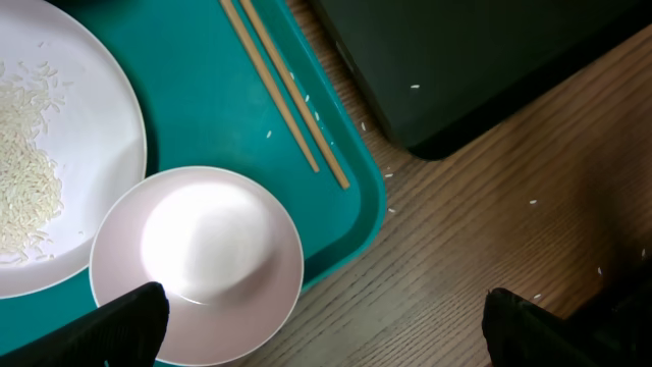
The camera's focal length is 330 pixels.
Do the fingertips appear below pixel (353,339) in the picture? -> No.
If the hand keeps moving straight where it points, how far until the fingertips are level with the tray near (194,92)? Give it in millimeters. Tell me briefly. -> 160 mm in the pointing direction.
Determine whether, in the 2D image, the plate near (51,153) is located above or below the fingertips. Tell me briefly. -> The plate near (51,153) appears above the fingertips in the 2D image.
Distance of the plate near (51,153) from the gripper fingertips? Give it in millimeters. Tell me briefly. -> About 219 mm.
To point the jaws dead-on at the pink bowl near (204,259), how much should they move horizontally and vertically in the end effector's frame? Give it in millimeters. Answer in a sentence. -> Shift 86 mm to the left and 78 mm down.
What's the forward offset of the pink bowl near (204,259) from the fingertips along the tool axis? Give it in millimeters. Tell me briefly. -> 115 mm or so.
